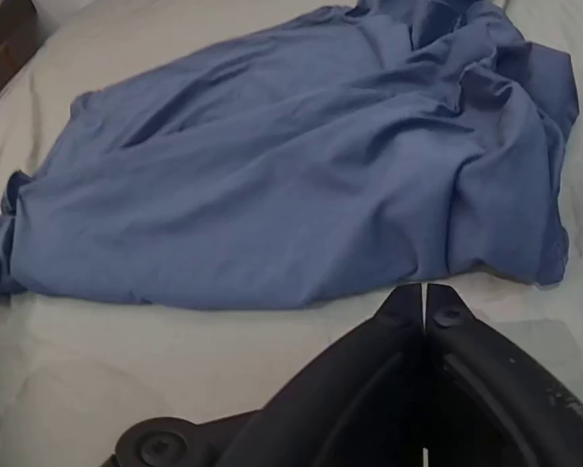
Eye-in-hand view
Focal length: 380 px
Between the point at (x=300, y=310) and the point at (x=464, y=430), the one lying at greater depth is the point at (x=300, y=310).
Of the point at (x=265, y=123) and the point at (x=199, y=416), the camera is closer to the point at (x=199, y=416).
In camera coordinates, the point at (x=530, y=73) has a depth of 8.4 inches.
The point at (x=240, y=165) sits 11.5 inches from the camera.
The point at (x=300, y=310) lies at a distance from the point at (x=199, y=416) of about 3.7 inches.
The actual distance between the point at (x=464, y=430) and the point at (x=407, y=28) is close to 13.5 inches.
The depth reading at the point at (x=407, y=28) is 12.3 inches.
